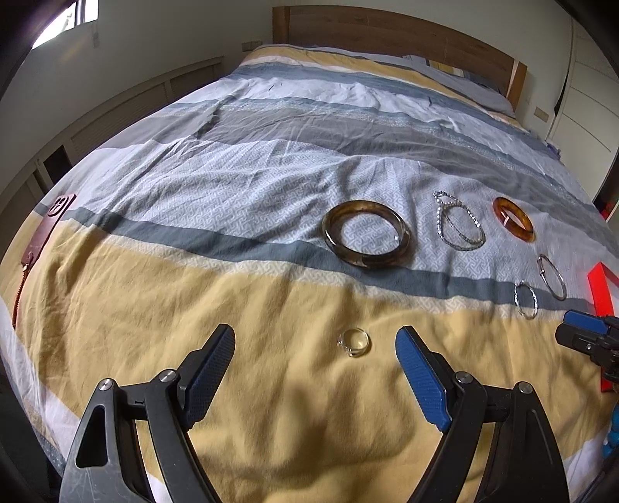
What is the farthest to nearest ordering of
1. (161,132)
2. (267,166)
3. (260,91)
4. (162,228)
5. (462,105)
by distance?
(462,105), (260,91), (161,132), (267,166), (162,228)

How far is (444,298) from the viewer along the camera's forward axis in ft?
0.551

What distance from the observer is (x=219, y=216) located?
20.3cm

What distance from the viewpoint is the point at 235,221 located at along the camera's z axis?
0.658 feet

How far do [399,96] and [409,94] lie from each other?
0.124m

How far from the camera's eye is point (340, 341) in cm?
14.4

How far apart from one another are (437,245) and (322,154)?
179 mm

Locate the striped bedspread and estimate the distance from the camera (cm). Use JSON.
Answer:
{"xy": [240, 185], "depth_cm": 23.1}

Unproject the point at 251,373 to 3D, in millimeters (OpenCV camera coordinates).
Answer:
(-38, 66, 128)

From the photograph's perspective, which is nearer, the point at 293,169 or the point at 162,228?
the point at 162,228

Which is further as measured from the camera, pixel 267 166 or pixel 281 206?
pixel 267 166

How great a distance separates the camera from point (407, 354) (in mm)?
98

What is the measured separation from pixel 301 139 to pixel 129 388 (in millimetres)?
335

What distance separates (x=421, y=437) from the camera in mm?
104

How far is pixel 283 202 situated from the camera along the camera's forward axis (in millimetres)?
218

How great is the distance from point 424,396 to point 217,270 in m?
0.159

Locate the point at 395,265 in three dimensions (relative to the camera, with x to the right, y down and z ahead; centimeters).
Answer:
(6.6, 0.1, 18.6)

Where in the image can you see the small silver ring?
(354, 342)

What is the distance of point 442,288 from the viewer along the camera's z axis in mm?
174
